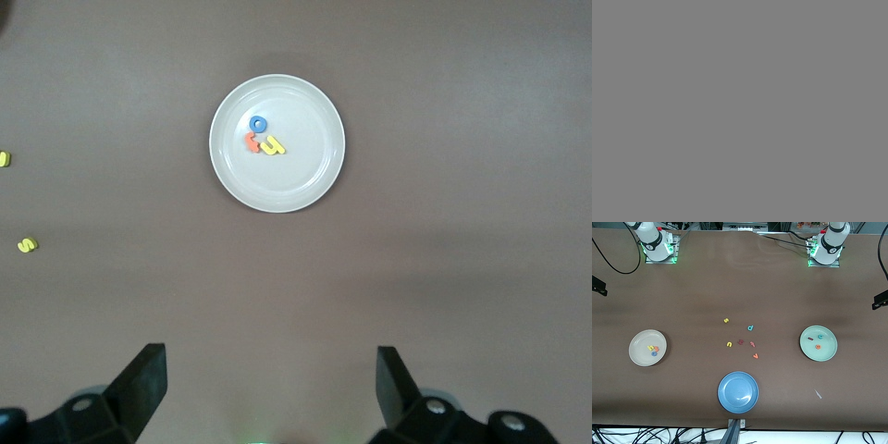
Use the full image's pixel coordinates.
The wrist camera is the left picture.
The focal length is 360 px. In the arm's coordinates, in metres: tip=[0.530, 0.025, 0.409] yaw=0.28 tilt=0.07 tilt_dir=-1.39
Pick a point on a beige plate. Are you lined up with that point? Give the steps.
Beige plate: pixel (305, 166)
Going straight down, the gripper lands at: (290, 213)
Error right in the picture ~ 0.025 m
Error up in the picture ~ 0.072 m
Picture right, in the arm's axes = (cos(yaw), sin(yaw)) = (cos(0.28), sin(0.28)) = (0.961, 0.276)
Picture up, in the arm's axes = (-sin(yaw), cos(yaw)) = (-0.276, 0.961)
Move = error right * picture right + error up * picture up = 0.025 * (0.961, 0.276) + 0.072 * (-0.276, 0.961) = (0.004, 0.076) m
Goal = tip + move = (0.530, 0.025) + (0.004, 0.076) = (0.534, 0.101) m
Distance to move = sqrt(0.004**2 + 0.076**2) = 0.076 m
Lined up (within 0.02 m)? 0.076 >= 0.02, so no
